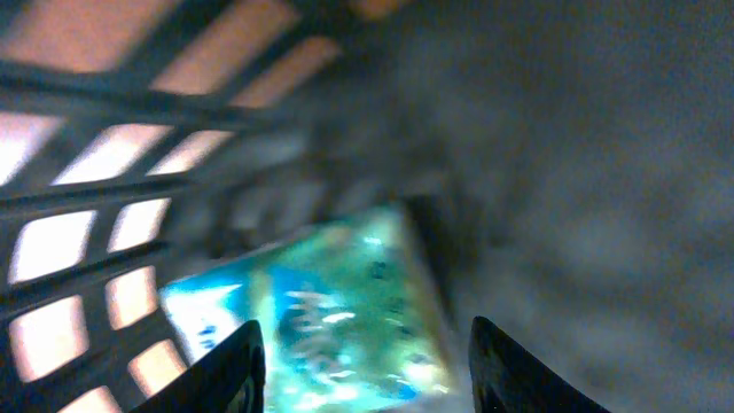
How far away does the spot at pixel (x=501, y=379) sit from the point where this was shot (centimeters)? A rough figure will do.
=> Depth: 7 cm.
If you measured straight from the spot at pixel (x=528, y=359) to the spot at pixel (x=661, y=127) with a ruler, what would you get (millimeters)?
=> ~82 mm
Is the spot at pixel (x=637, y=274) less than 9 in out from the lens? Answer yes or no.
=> Yes
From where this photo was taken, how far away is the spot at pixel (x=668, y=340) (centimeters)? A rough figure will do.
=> Its depth is about 11 cm.
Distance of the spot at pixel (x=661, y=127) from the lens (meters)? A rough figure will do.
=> The camera is 0.11 m from the spot at pixel (x=661, y=127).
